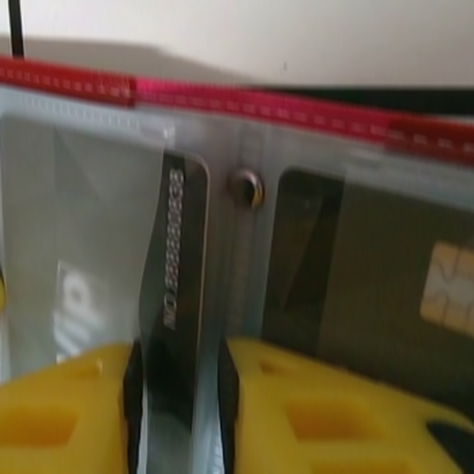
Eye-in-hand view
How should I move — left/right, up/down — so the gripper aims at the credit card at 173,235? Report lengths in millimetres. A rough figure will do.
1 to the left, then 24 up
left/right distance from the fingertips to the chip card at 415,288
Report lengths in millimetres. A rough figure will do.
31 to the right
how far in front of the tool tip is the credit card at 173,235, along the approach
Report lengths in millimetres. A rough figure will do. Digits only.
6
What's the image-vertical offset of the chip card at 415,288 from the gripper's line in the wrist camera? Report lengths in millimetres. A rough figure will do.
26 up
